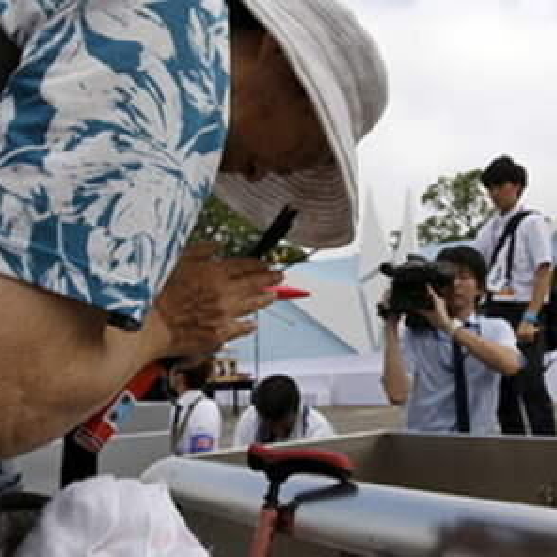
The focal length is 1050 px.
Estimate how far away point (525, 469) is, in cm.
260.0
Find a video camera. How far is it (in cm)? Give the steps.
Position in the image: (416, 283)
Edge pixels: (388, 298), (452, 266)
Size in pixels = sqrt((452 - 388)^2 + (298 - 266)^2) = 72 px
Real size ≈ 29.9 cm
Depth = focal length * real size / size in pixels = 1050 * 29.9 / 72 = 436.0 cm
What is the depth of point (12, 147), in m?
1.711
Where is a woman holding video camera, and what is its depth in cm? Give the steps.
Position in the image: (448, 350)
Edge pixels: (446, 431), (450, 247)
Size in pixels = sqrt((450 - 446)^2 + (431 - 247)^2) = 184 px
Real size ≈ 78.4 cm
Depth = focal length * real size / size in pixels = 1050 * 78.4 / 184 = 447.4 cm
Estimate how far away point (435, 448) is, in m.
2.793
